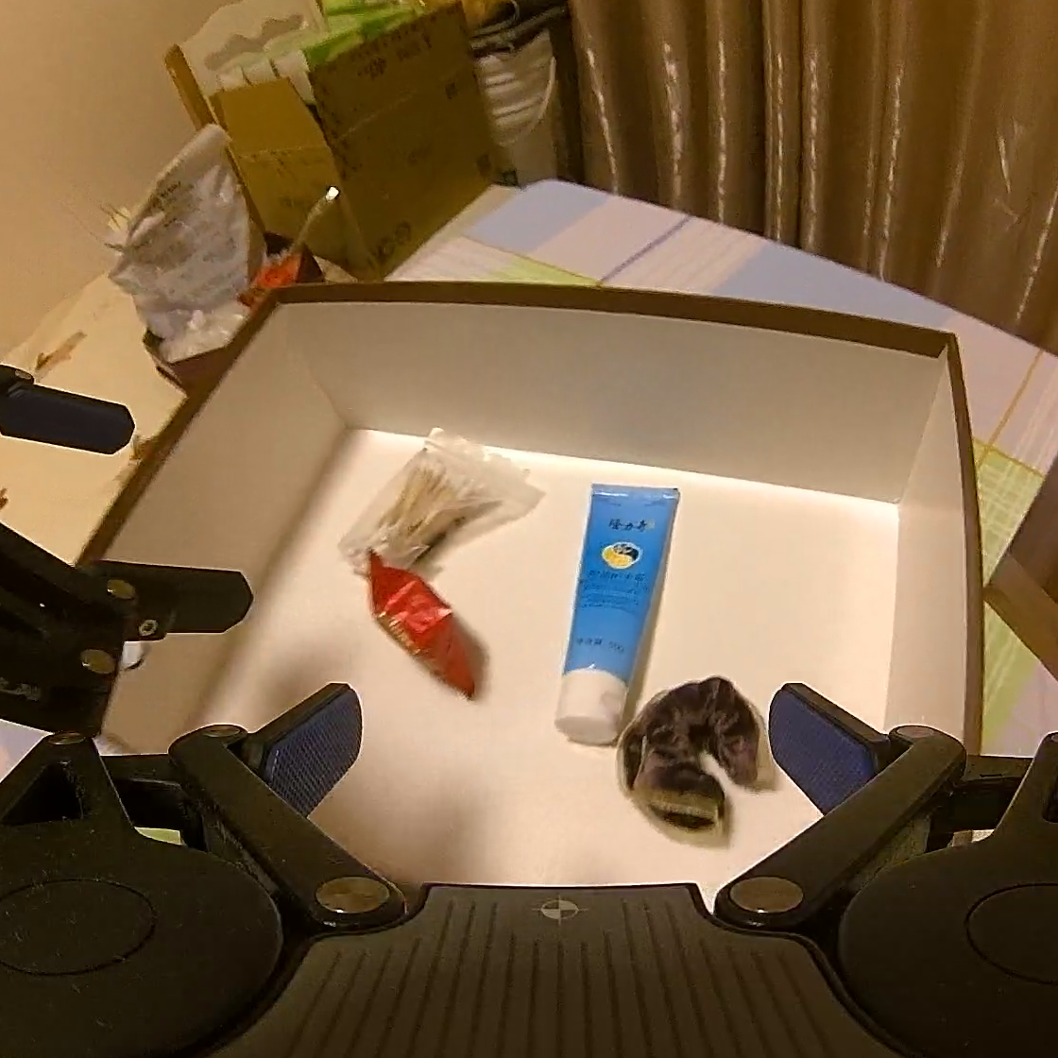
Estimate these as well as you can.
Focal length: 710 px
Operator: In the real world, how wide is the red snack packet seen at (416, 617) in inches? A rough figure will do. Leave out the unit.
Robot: 1
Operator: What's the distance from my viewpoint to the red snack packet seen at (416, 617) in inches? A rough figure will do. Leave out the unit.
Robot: 12
